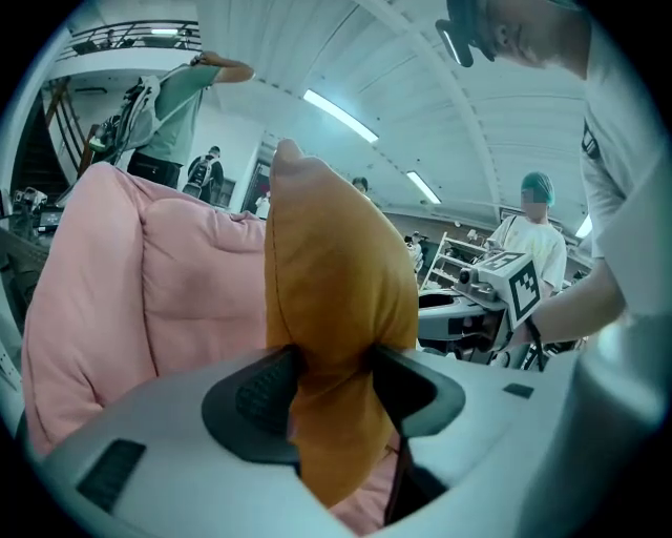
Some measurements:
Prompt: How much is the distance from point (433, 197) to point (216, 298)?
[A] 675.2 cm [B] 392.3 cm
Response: B

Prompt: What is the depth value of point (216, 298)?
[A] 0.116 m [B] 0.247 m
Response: B

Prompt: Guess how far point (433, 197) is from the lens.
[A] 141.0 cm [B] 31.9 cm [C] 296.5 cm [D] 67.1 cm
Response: C

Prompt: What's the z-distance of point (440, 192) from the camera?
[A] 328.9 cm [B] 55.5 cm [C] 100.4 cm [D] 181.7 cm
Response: A

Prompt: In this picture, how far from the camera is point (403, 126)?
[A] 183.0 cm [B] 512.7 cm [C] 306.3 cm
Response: A

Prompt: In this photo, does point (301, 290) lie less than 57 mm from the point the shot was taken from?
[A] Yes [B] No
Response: B

